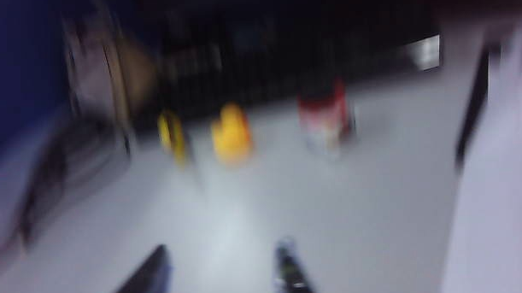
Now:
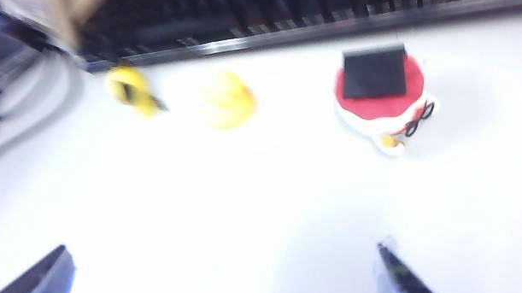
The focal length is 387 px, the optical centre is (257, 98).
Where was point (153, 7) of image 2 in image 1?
[186, 90]
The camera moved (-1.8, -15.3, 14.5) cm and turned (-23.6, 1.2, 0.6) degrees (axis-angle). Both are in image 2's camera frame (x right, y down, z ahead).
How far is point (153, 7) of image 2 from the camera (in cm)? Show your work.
Same point in image 1: (186, 90)
Lens distortion: small
Corrected for the turn = (186, 90) rotated by (23.6, -1.2, -0.6) degrees = (169, -80)
Disparity in y = -80 - 7 = -87 px
Pixels from centre = -80 - 98 = -178 px
Depth = (focal length · move down - pixels from centre · move ahead) / disparity = (387 · (-15.3) - (-178) · 14.5) / (-87) = (-5921.1 - (-2581)) / (-87) = -3340.1 / (-87) = 38.4 cm
